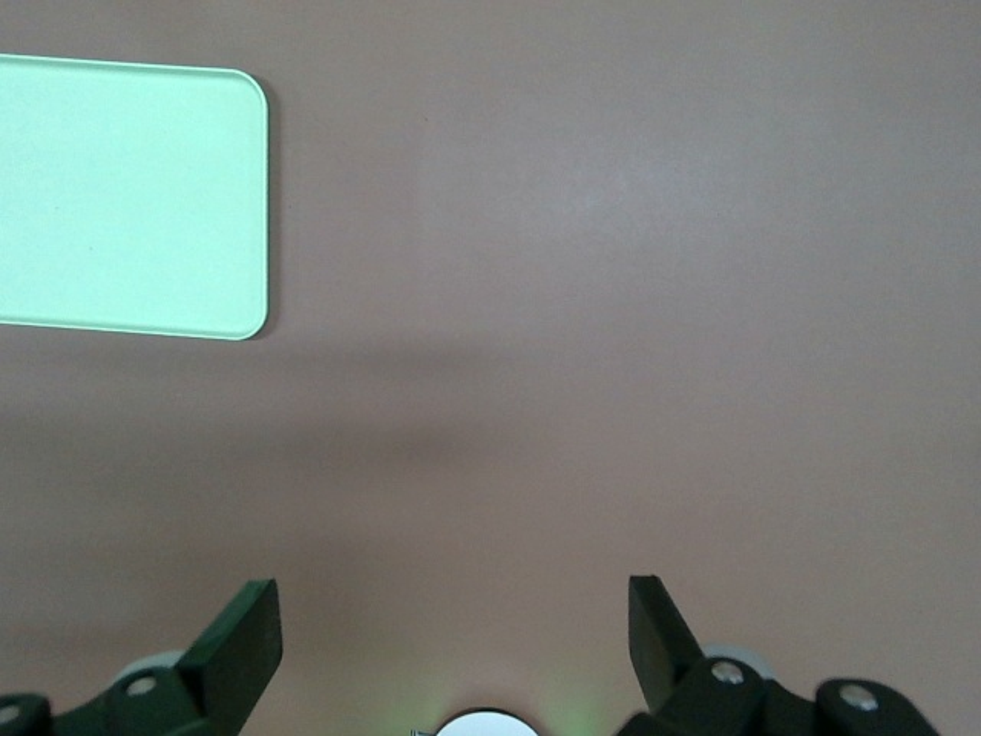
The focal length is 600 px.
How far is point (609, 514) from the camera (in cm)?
64.3
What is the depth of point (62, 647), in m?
0.705
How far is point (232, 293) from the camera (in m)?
0.616
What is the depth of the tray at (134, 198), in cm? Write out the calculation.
Physical size ≈ 26.7 cm
Edges: (134, 65), (134, 331)
Size in the image = 331 - 65 = 266 px
Distance from the camera = focal length × physical size / size in the image = 600 × 26.7 / 266 = 60.2 cm
